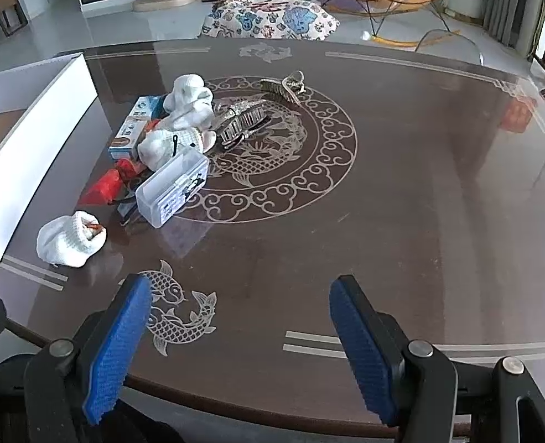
Input: Which is the closer of the two, the spot at column 221, row 15 or the spot at column 209, row 173?
Output: the spot at column 209, row 173
Input: So how far away from us is the spot at column 43, row 105 in this picture?
Output: 42.5 centimeters
Input: What's the range from the camera to the spot at column 388, row 180?
Output: 42.5 centimeters
Input: Next: the spot at column 21, row 299 or the spot at column 364, row 163, which is closer to the camera?
Output: the spot at column 21, row 299
Input: How far off is the spot at column 498, row 22 from whoever took this picture?
Output: 183.5 centimeters
